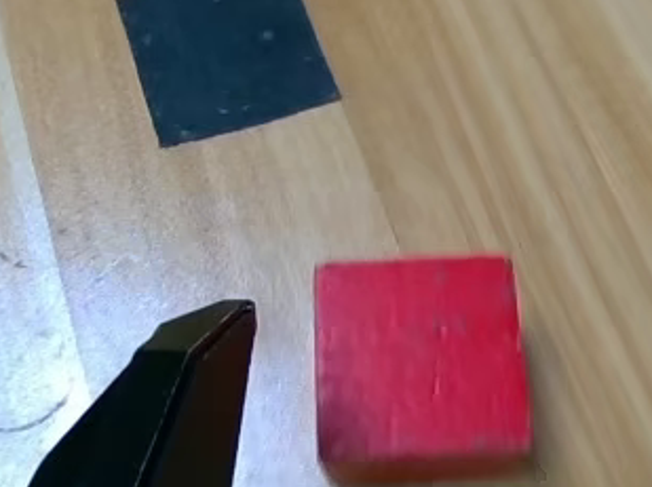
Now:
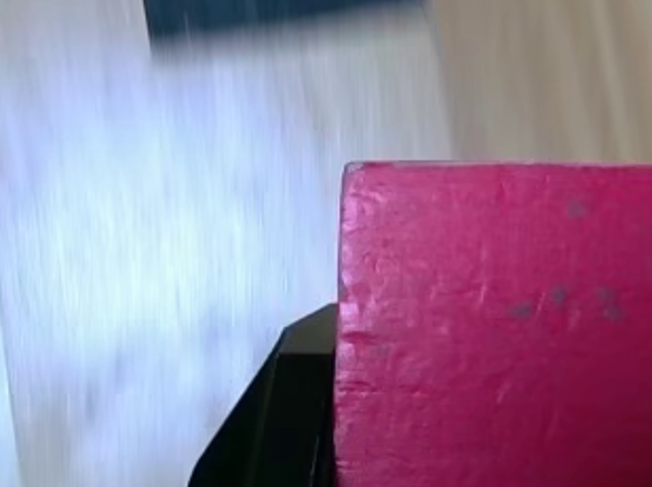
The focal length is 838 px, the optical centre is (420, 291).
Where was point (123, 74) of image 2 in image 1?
[143, 169]
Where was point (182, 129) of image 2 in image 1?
[187, 196]
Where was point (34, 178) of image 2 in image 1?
[89, 239]
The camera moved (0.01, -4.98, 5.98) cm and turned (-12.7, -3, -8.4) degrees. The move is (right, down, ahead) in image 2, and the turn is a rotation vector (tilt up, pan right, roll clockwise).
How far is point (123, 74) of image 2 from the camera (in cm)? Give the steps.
Same point in image 1: (143, 169)
Lens distortion: small
Corrected for the turn = (143, 169) rotated by (12.7, 3, 8.4) degrees = (210, -65)
Shift in y = -65 - 74 = -139 px
Pixels from centre = -65 - 291 = -356 px
Depth = (focal length × move down - pixels from centre × move ahead) / shift = (838 × (-4.98) - (-356) × 5.98) / (-139) = (-4173.24 - (-2128.88)) / (-139) = -2044.36 / (-139) = 14.7 cm
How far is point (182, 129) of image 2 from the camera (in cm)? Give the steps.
Same point in image 1: (187, 196)
Lens distortion: small
Corrected for the turn = (187, 196) rotated by (12.7, 3, 8.4) degrees = (253, -29)
Shift in y = -29 - 129 = -158 px
Pixels from centre = -29 - 291 = -320 px
Depth = (focal length × move down - pixels from centre × move ahead) / shift = (838 × (-4.98) - (-320) × 5.98) / (-158) = (-4173.24 - (-1913.6)) / (-158) = -2259.64 / (-158) = 14.3 cm
